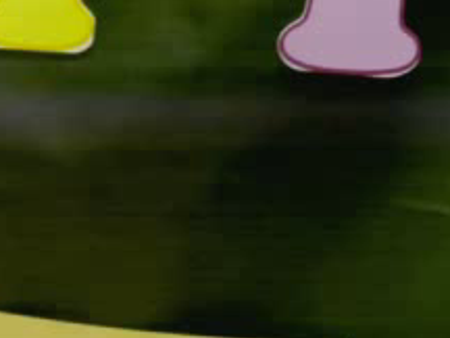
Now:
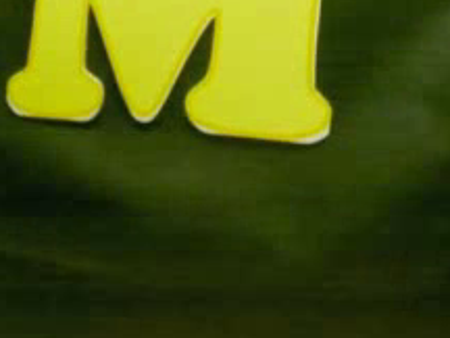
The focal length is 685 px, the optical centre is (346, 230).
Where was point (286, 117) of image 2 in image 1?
[58, 30]
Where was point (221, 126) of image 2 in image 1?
[7, 41]
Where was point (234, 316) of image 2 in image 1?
[35, 222]
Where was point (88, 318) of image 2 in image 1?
out of view
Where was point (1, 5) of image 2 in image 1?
out of view
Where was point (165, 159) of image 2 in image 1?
out of view
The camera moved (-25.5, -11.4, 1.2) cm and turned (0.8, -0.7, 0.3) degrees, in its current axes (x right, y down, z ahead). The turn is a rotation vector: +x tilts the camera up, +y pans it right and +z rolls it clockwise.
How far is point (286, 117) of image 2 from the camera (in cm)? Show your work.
In image 1: (58, 30)
Lens distortion: too large to triangulate
Depth ≈ 73.4 cm
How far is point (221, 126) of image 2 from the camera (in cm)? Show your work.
In image 1: (7, 41)
Lens distortion: too large to triangulate
Depth ≈ 73.1 cm
